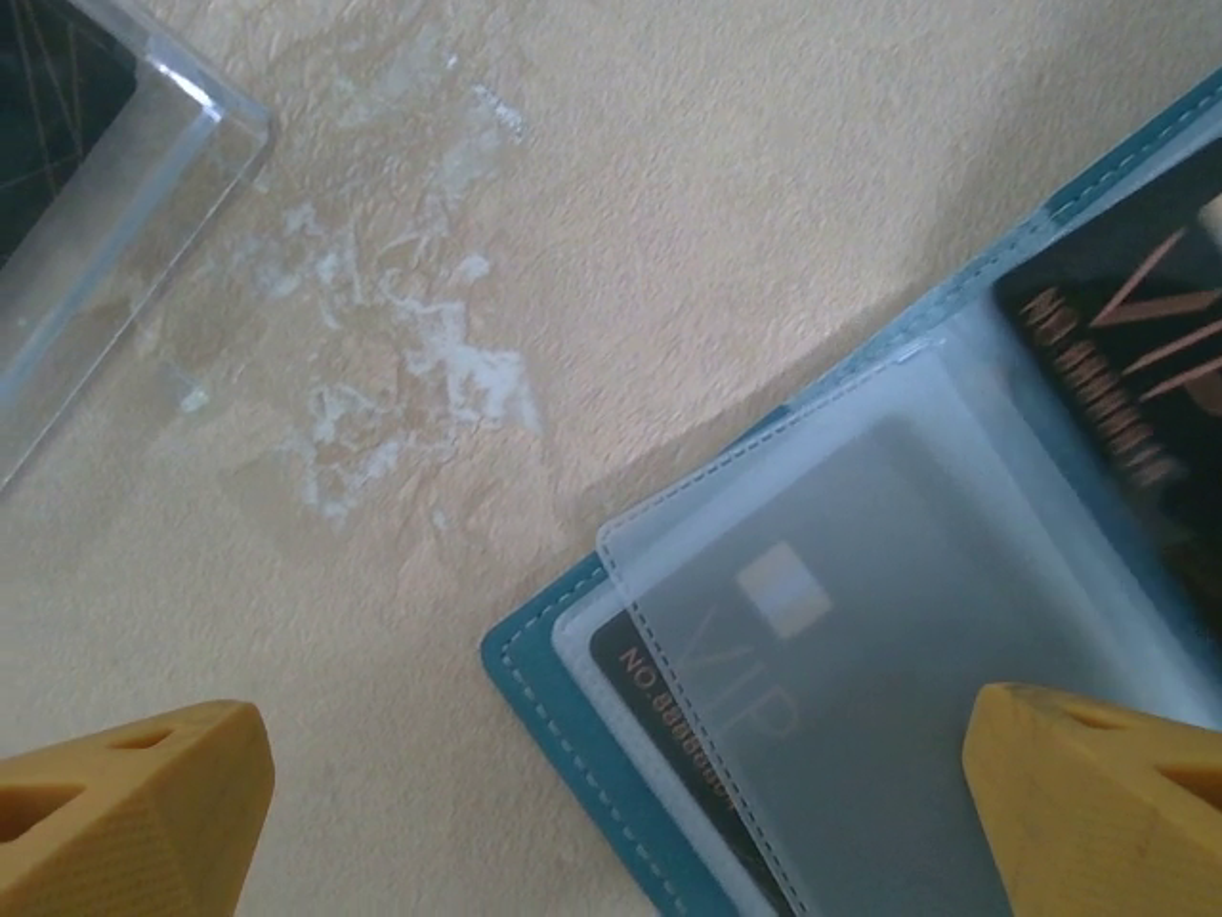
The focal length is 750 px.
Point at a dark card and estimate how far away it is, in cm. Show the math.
Pixel: (621, 654)
Edge pixels: (605, 625), (743, 865)
Size in pixels = sqrt((743 - 605)^2 + (865 - 625)^2) = 277 px
True size: about 3.7 cm
Distance = focal length * true size / size in pixels = 750 * 3.7 / 277 = 10.0 cm
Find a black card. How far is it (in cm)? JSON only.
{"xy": [1114, 306], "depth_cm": 9.2}
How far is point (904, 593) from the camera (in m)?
0.098
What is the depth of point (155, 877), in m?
0.073
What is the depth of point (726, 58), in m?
0.113
